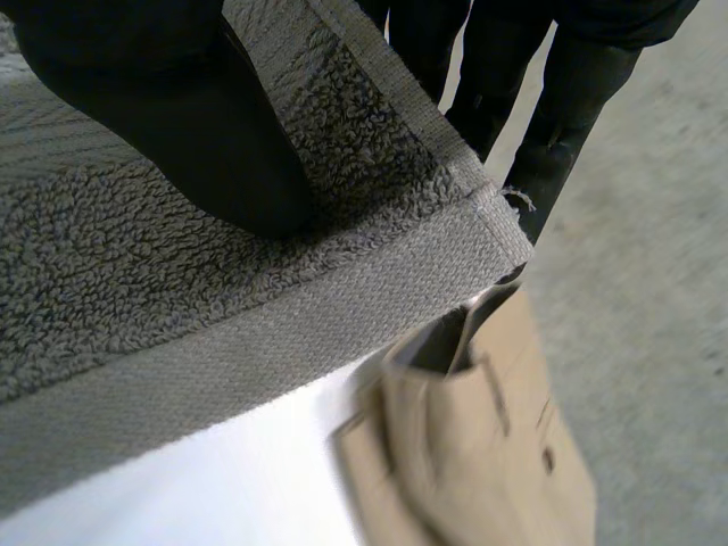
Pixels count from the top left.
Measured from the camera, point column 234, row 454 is nineteen centimetres away.
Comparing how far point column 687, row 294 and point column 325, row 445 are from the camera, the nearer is point column 325, row 445.
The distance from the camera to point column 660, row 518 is sixty-one centimetres.
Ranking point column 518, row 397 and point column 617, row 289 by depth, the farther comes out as point column 617, row 289.
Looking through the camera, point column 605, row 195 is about fifty-four centimetres away.
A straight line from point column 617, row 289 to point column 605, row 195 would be twelve centimetres long.
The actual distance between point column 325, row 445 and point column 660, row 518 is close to sixty-two centimetres.
